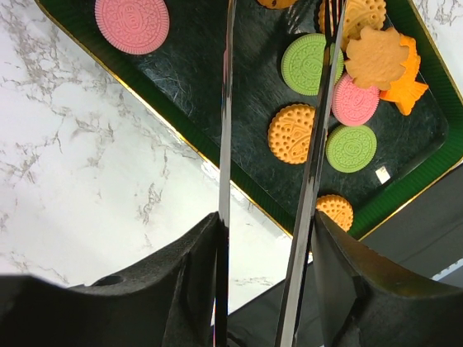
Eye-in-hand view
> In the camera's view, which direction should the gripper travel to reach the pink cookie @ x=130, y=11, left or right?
left
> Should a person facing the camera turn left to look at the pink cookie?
no
